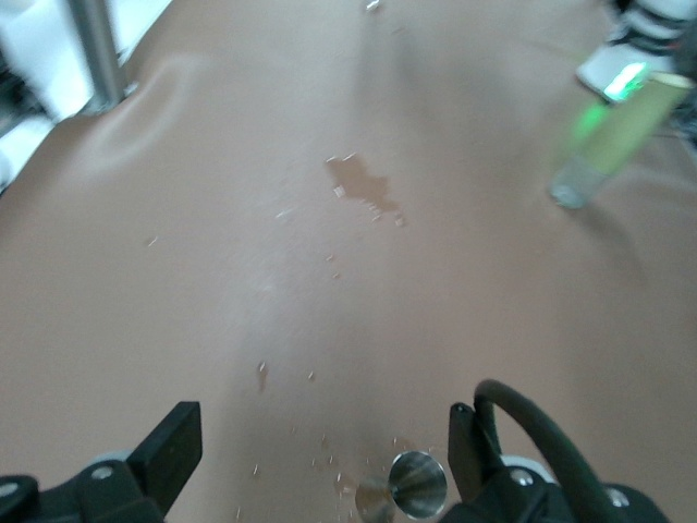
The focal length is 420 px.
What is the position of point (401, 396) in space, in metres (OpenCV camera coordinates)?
(0.056, 0.148, 0.480)

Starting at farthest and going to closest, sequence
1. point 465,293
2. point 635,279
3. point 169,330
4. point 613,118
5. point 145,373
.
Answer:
point 635,279 > point 613,118 > point 465,293 > point 169,330 > point 145,373

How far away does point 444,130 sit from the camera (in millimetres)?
797

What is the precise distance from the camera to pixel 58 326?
1.424 ft

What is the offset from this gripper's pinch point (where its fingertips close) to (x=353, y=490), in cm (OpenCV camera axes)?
(1.2, 15.9, 24.9)

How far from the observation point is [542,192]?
2.490 ft

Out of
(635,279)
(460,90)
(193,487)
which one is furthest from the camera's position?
(460,90)

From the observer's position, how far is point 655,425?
1.755 ft

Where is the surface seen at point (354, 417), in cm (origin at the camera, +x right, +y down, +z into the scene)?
(0.3, 16.3, 45.3)

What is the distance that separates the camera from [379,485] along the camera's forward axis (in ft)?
1.382

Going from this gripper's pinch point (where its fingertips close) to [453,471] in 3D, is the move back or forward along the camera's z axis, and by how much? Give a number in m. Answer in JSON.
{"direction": "back", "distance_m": 0.021}

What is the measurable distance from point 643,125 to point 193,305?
66.4 centimetres

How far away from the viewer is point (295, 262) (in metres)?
0.550

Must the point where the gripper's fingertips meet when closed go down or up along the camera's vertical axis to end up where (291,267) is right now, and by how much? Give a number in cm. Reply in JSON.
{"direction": "up", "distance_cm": 6.0}

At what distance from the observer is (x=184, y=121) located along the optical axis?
64.8 cm

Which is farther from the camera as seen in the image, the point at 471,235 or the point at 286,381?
the point at 471,235

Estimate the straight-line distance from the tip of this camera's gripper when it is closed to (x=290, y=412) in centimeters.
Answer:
29.7

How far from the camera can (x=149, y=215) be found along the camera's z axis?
53.7 centimetres

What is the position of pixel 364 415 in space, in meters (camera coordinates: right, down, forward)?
(0.014, 0.162, 0.457)

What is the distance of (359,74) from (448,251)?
0.437 metres

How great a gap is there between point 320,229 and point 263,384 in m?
0.231

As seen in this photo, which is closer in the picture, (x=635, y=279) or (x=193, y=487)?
(x=193, y=487)

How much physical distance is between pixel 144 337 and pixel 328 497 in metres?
0.252

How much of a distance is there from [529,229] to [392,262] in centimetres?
26.6

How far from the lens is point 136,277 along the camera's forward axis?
48.6 centimetres

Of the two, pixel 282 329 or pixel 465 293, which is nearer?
pixel 282 329

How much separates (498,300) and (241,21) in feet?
2.423
